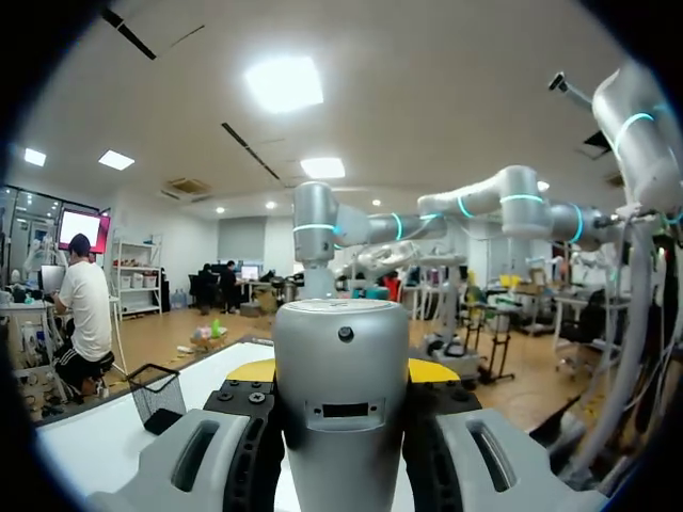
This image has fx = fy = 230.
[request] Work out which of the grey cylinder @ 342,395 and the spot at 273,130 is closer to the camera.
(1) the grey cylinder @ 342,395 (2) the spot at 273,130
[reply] 1
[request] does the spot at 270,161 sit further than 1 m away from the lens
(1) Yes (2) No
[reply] 1
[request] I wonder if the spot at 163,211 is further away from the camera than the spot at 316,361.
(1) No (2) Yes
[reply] 2
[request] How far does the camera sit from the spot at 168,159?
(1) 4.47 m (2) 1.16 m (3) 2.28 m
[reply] 3
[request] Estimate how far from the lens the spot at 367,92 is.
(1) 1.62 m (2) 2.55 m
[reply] 1
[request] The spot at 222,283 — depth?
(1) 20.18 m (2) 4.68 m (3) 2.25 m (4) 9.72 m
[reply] 2
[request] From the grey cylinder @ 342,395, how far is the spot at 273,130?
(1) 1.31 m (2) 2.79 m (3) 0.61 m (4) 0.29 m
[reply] 2
